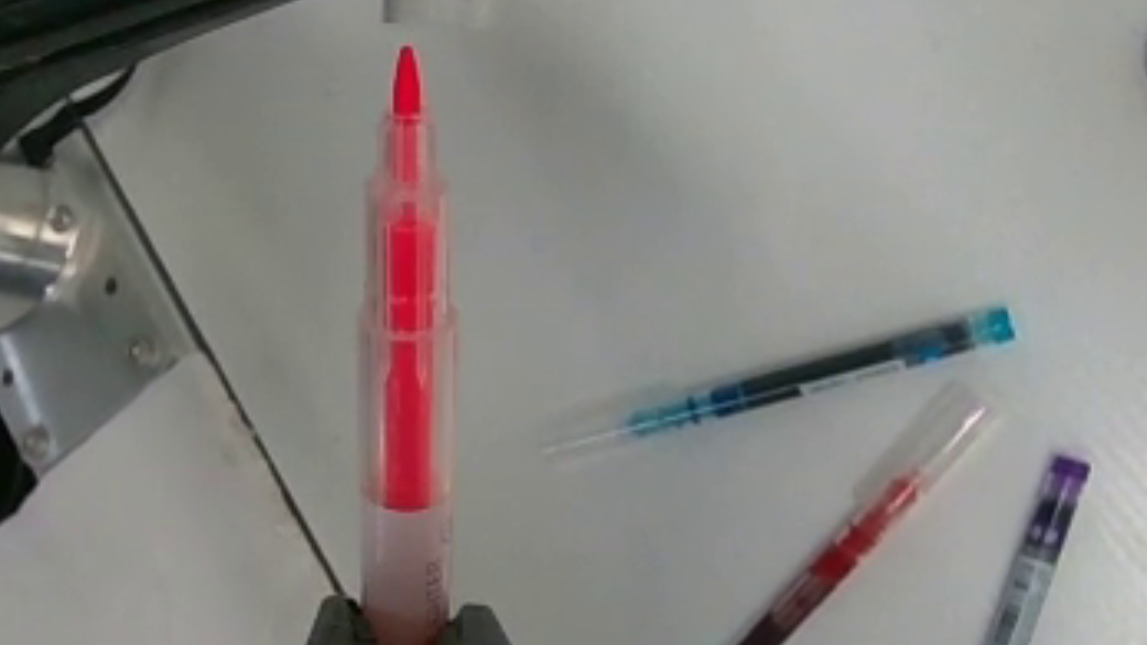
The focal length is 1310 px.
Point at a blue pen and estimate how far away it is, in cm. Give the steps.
Position in the image: (983, 329)
Opposite edges: (547, 443), (1011, 324)
Size in pixels = √((1011 − 547)² + (443 − 324)²) = 479 px
True size ≈ 13.9 cm
Depth = focal length × true size / size in pixels = 1310 × 13.9 / 479 = 38.0 cm
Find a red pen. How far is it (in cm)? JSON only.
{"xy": [408, 322], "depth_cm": 12.3}
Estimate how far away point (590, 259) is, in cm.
40.9
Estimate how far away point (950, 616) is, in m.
0.36
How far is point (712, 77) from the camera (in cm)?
39.3
